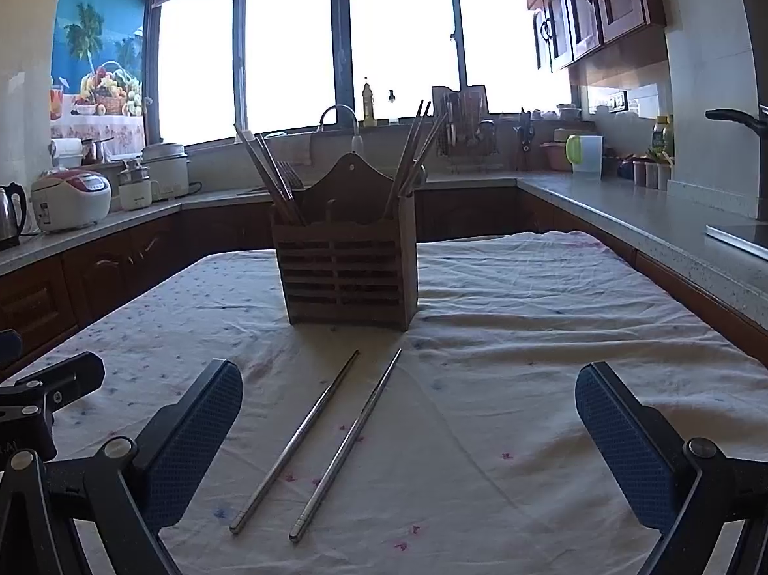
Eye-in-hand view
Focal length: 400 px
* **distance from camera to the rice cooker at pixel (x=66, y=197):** 39.9 in.
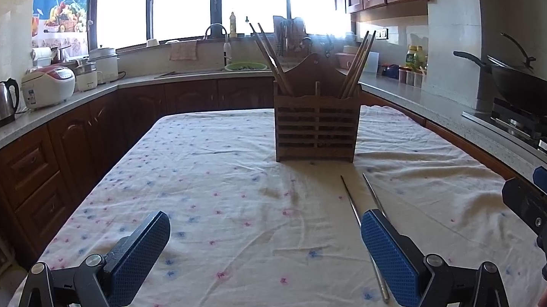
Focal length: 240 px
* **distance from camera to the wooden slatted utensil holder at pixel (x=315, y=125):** 15.1 in.
